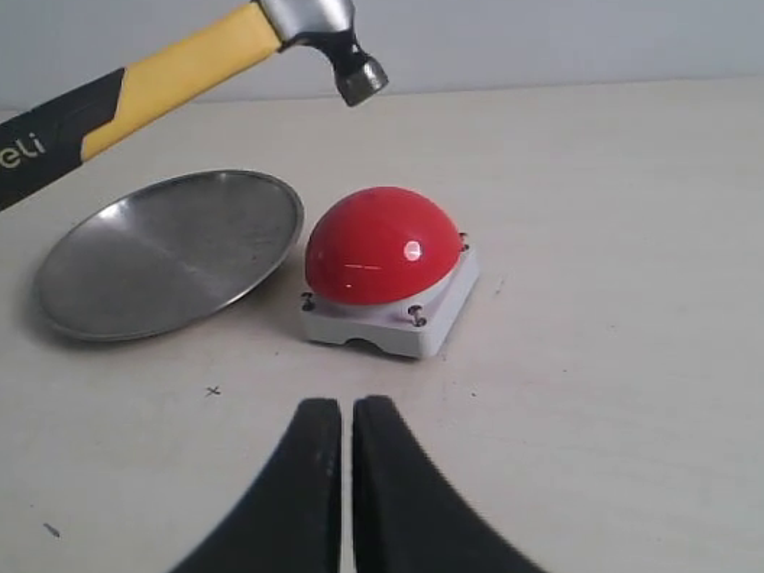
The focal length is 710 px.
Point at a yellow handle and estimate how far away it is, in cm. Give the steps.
Position in the image: (159, 83)
Opposite edges: (155, 56), (182, 103)
Size in pixels = √((182 − 155)² + (103 − 56)²) = 54 px
Real size ≈ 2.3 cm
Depth = focal length × real size / size in pixels = 710 × 2.3 / 54 = 30.2 cm
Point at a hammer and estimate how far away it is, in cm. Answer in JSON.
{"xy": [9, 171], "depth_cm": 28.9}
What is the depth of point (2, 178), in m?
0.29
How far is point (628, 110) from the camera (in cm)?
56.9
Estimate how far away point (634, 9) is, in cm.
57.1
